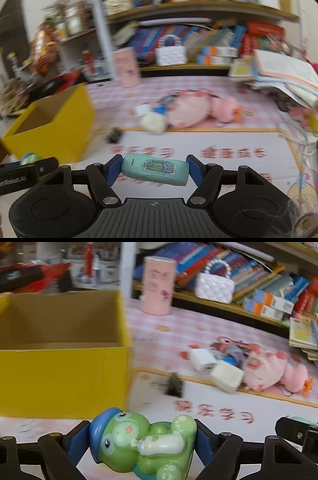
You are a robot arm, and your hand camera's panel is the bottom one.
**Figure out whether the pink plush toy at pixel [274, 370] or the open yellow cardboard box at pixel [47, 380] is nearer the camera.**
The open yellow cardboard box.

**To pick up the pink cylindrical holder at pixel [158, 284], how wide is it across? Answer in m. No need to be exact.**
0.09 m.

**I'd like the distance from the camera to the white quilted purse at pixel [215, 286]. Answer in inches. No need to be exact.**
25 in.

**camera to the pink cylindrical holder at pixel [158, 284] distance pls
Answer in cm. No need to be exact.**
55 cm.

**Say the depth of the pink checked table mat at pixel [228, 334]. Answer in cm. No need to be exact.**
57 cm.

